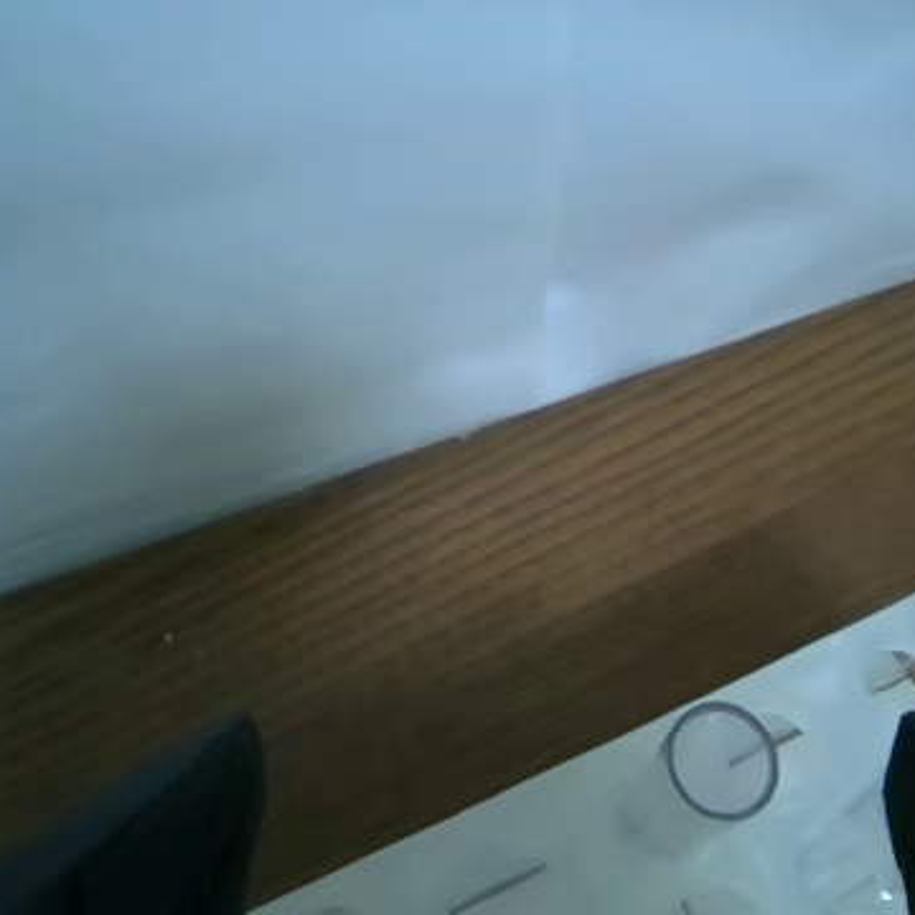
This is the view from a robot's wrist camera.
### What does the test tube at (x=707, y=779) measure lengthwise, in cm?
~3.2 cm

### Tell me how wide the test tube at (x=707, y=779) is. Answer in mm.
~21 mm

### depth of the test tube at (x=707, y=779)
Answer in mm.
~157 mm

